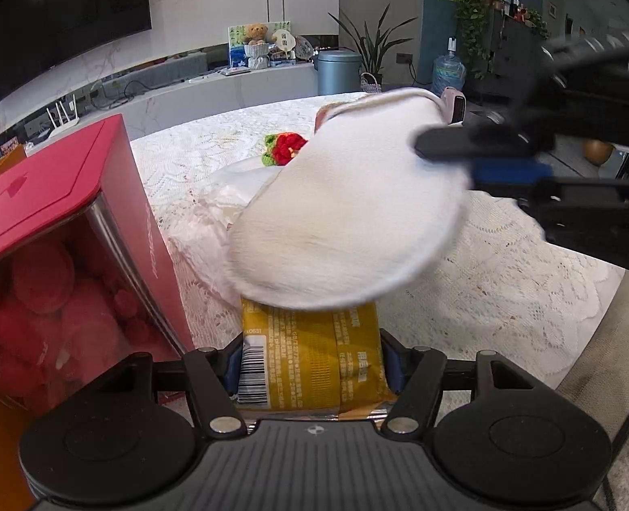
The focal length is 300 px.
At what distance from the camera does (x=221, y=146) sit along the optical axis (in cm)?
33.9

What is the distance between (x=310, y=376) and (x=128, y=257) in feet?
0.253

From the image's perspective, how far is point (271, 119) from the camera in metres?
0.406

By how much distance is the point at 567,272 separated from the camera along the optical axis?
190 mm

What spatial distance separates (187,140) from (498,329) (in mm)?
404

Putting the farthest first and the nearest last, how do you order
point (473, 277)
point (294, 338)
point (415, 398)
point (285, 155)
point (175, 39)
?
point (175, 39) → point (285, 155) → point (473, 277) → point (294, 338) → point (415, 398)

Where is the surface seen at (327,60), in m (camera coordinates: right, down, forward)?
(0.064, -0.990, 1.301)

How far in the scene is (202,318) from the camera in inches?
6.37

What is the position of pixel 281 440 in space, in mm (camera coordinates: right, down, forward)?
(-7, 39, 55)

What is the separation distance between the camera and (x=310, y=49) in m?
1.501

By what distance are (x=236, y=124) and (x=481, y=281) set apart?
1.220 ft

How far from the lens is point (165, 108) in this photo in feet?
4.055

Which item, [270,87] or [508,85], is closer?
[270,87]

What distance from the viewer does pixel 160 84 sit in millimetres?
1325

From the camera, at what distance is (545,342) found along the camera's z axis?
152mm

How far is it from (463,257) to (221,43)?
1.740 metres

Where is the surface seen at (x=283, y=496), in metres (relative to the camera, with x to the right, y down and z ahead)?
(-0.006, 0.044, 0.042)

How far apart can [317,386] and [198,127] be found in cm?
41.9

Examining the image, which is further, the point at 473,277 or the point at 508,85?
the point at 508,85

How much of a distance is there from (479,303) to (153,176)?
1.091 ft

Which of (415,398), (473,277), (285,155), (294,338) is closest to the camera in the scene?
(415,398)

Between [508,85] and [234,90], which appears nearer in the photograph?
[234,90]

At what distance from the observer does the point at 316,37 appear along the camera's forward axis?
1511mm
